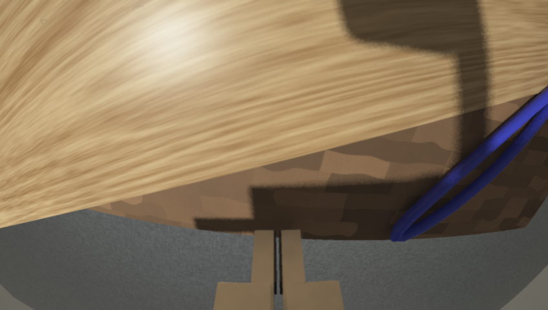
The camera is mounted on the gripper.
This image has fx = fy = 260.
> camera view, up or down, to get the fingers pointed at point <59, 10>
Up.
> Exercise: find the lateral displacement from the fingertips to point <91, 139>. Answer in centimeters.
That's 7.5 centimeters left.
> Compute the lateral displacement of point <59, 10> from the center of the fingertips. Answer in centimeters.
It comes to 7.6 centimeters left.
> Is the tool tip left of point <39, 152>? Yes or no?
No
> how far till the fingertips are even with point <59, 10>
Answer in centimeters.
Around 0.5 centimeters to go.
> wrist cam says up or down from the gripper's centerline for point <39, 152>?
Camera frame says up.
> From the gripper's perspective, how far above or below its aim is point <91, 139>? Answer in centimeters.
Moving 4.3 centimeters up aligns it.
